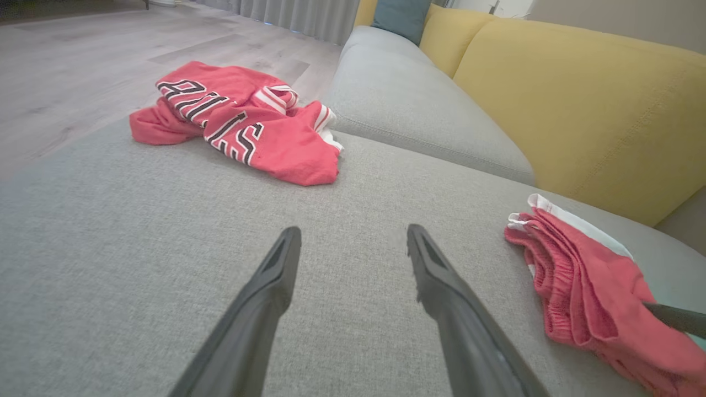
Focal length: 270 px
Question: I'd like the distance from the camera to the jersey near column 243, row 122. Answer in a sentence.
Answer: I'd say 28.5 cm.

Question: Can you measure the yellow backrest near column 579, row 99 to the jersey near column 243, row 122? Tell me briefly.
Answer: Close to 78.6 cm.

Question: More than 10 cm between the camera and the garment near column 584, row 287? Reply YES or NO.
Answer: YES

Question: Can you measure point column 69, row 88 to the garment near column 584, row 287? Tell me briefly.
Answer: ~160.5 cm

Question: farther from camera: point column 181, row 246 or the yellow backrest near column 579, row 99? Answer in a sentence.
Answer: The farther one is the yellow backrest near column 579, row 99.

Question: How far from the camera would you say point column 584, row 273 is? Tell me briefly.
Answer: Somewhere near 19.8 cm.

